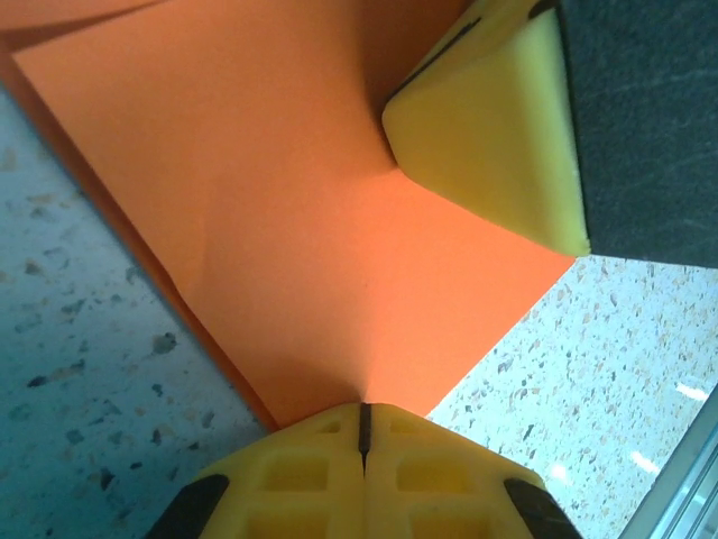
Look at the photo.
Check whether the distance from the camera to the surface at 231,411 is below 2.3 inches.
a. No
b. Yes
a.
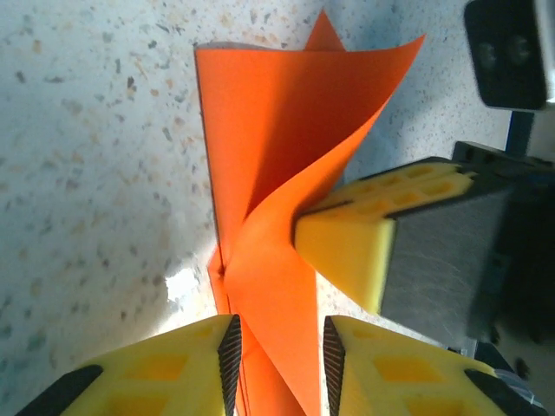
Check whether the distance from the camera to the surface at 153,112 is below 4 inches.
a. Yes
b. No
a.
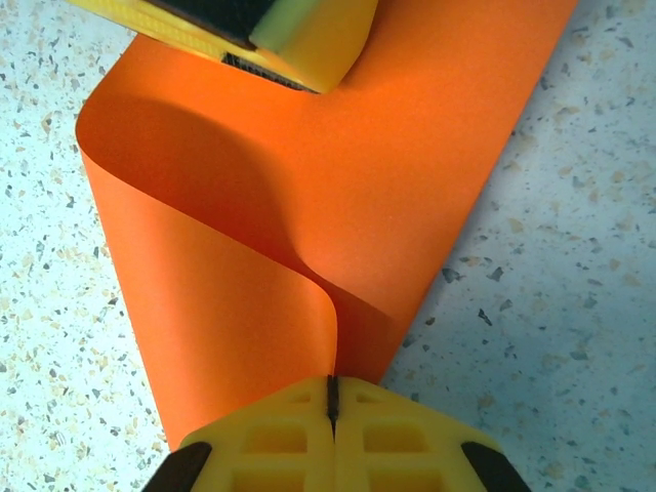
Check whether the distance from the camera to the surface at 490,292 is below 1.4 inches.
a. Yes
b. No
b.
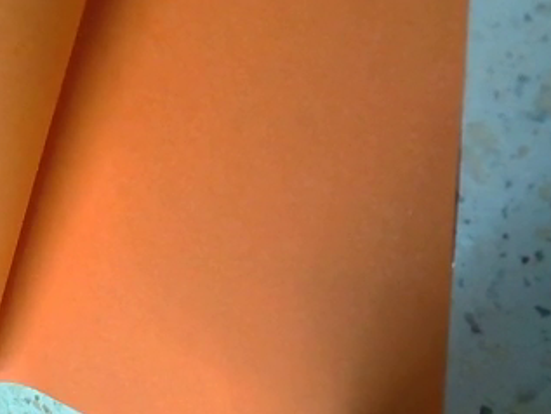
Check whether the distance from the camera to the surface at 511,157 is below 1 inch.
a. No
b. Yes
a.
